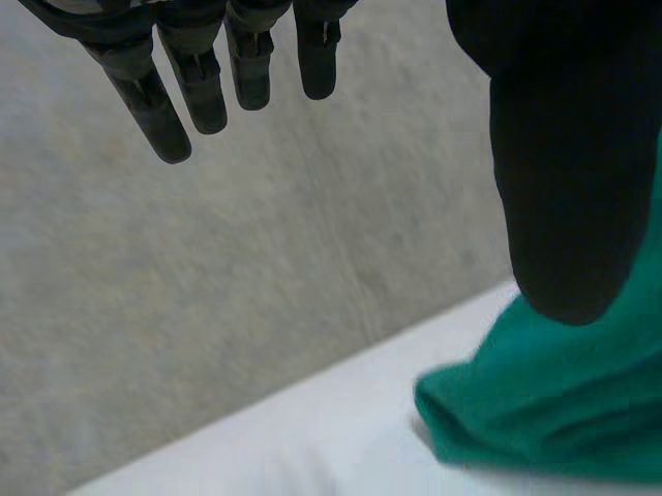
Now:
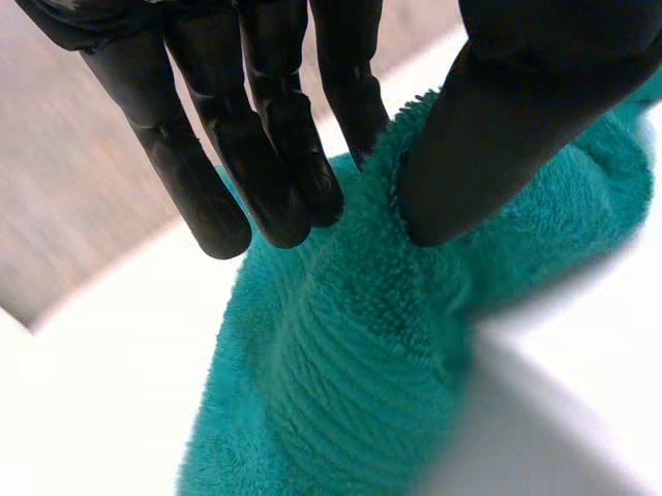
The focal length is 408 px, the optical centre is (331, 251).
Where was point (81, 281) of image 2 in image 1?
[70, 482]
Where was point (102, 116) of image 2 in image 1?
[159, 311]
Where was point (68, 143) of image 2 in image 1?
[117, 331]
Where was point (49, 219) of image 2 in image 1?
[65, 406]
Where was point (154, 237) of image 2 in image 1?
[168, 443]
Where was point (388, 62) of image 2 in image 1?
[447, 298]
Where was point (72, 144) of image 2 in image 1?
[120, 333]
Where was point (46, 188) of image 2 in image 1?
[76, 373]
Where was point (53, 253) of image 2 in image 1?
[53, 444]
